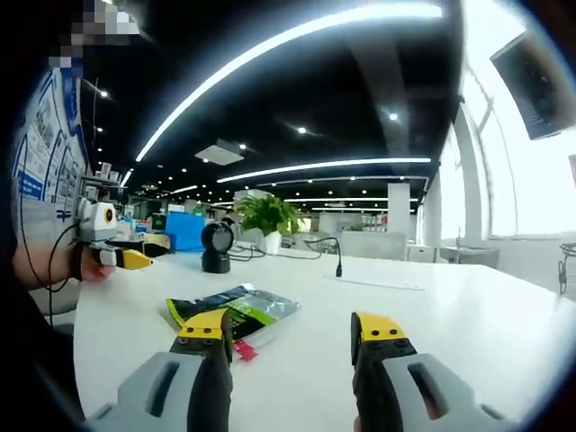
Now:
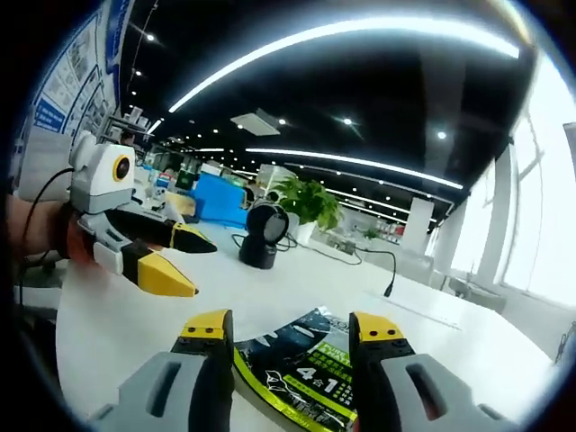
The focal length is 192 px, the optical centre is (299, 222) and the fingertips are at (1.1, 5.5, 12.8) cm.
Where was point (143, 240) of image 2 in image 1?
[127, 248]
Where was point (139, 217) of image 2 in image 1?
[123, 245]
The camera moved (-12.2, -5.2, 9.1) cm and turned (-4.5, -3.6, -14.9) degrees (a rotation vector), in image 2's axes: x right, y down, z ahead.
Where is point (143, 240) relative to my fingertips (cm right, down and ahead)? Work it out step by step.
In image 1: (127, 248)
Lens distortion: too large to triangulate
Depth by eye ≈ 15.9 cm
Right of the camera ≈ -17.3 cm
Down from the camera ≈ 2.0 cm
From the fingertips = (right, down, depth) − fingertips = (-17.3, 2.0, 15.9) − (1.1, 5.5, 12.8) = (-18.4, -3.5, 3.1) cm
Between the fingers? no
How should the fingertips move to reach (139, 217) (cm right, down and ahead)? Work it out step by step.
In image 1: (123, 245)
Lens distortion: too large to triangulate
Depth by eye ≈ 15.3 cm
Right of the camera ≈ -17.4 cm
Down from the camera ≈ -0.6 cm
From the fingertips = (right, down, depth) − fingertips = (-17.4, -0.6, 15.3) − (1.1, 5.5, 12.8) = (-18.5, -6.1, 2.5) cm
Between the fingers? no
